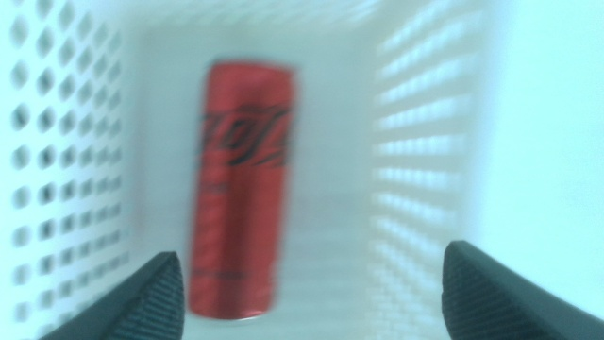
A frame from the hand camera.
Question: Forward gap along the tool axis between gripper tips and the whole slim red soda can?
Answer: 9.6 centimetres.

Question: Compared with the jaws, is the whole slim red soda can on the left or the right?
Answer: Left.

